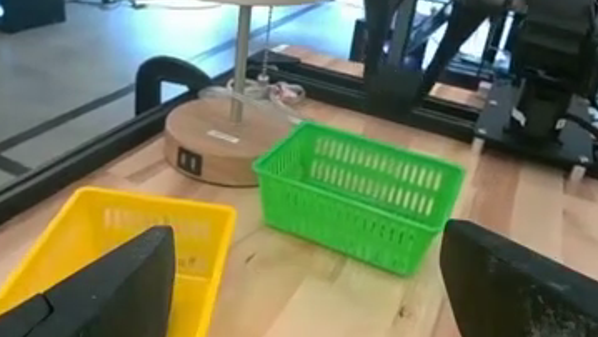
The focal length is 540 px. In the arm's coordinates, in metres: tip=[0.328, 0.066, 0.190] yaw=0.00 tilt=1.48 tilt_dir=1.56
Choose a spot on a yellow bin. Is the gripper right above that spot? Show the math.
Yellow bin: at (104, 217)
Spot straight below the gripper: below the image
Offset right in the image ≈ -0.107 m
Offset up in the image ≈ 0.226 m
Image right, in the arm's axes = (cos(yaw), sin(yaw)) = (cos(0.00), sin(0.00)) = (1.000, 0.000)
Image up, in the arm's axes = (-sin(yaw), cos(yaw)) = (0.000, 1.000)
Move = offset right × image right + offset up × image up = -0.107 × (1.000, 0.000) + 0.226 × (0.000, 1.000) = (-0.107, 0.226) m
New position = tip + move = (0.328, 0.066) + (-0.107, 0.226) = (0.221, 0.292) m
Distance to move = √((-0.107)² + 0.226²) = 0.250 m
Lined up (within 0.02 m)? 0.250 ≥ 0.02, so no
